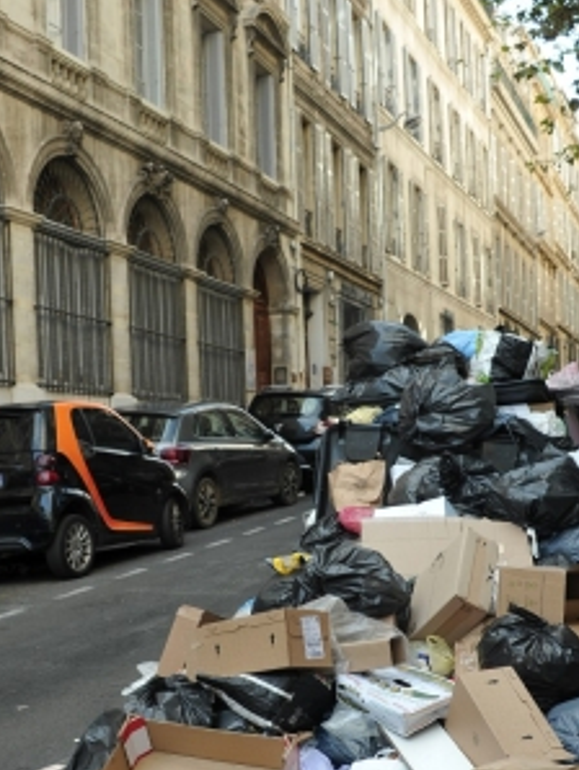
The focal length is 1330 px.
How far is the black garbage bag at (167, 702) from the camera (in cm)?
513.3
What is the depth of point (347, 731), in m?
5.105
